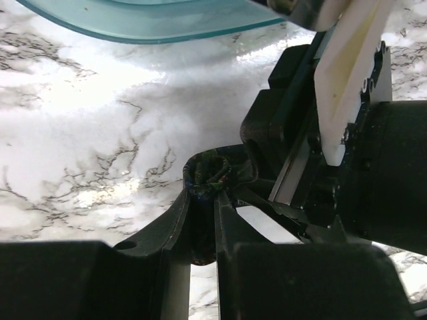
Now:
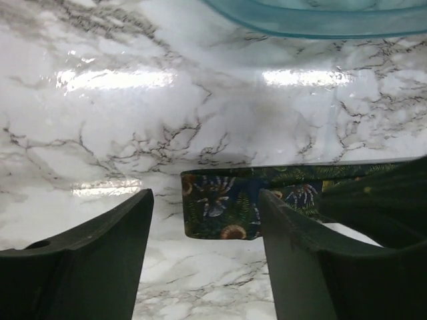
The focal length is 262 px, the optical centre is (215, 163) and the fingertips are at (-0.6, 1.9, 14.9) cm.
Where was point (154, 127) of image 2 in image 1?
[86, 157]
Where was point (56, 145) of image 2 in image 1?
out of view
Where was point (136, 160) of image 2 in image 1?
[76, 196]
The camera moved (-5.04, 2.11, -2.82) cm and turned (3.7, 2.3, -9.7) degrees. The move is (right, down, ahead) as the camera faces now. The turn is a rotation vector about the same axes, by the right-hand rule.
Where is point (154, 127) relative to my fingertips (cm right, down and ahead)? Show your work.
In image 1: (86, 157)
Lens distortion: small
Corrected for the turn = (86, 157) rotated by (-3.7, -2.3, 9.7) degrees = (74, 151)
Disparity in x = 74 - 154 = -80 px
Pixels from centre = 74 - 215 = -141 px
Depth = (focal length * move right - pixels from centre * move ahead) / disparity = (262 * (-5.04) - (-141) * (-2.82)) / (-80) = (-1320.48 - 397.62) / (-80) = -1718.1 / (-80) = 21.5 cm
Right of the camera = (x - centre x) * depth / focal length = (154 - 215) * 21.5 / 262 = -5.0 cm
Down from the camera = (y - centre y) * depth / focal length = (127 - 163) * 21.5 / 262 = -3.0 cm
Offset = (right, down, depth) - fingertips = (-5.0, -3.0, 21.5) - (-0.6, 1.9, 14.9) = (-4.4, -4.9, 6.6) cm
Would closing now pinch that exact spot? no
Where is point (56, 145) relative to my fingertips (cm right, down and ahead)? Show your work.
In image 1: out of view, so can't triangulate
Depth by eye ≈ 20.4 cm
Right of the camera = (x - centre x) * depth / focal length = (56 - 215) * 20.4 / 262 = -12.4 cm
Down from the camera = (y - centre y) * depth / focal length = (145 - 163) * 20.4 / 262 = -1.4 cm
Offset = (right, down, depth) - fingertips = (-12.4, -1.4, 20.4) - (-0.6, 1.9, 14.9) = (-11.8, -3.3, 5.5) cm
Would closing now pinch that exact spot? no
